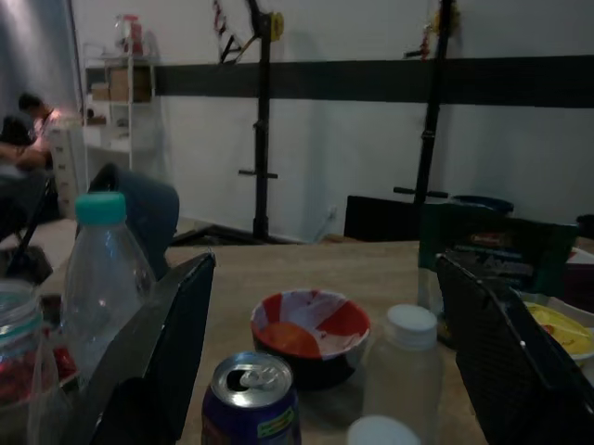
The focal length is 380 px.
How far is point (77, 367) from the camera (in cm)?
26.3
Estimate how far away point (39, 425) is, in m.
0.180
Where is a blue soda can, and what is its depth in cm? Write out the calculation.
Location: (251, 400)
Opposite edges: (204, 398), (297, 398)
Size in pixels = 297 - 204 = 93 px
Real size ≈ 6.0 cm
Depth = focal length · real size / size in pixels = 380 · 6.0 / 93 = 24.5 cm
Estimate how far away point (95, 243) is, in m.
0.242
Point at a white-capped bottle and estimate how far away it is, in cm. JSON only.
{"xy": [398, 362], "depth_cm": 28.6}
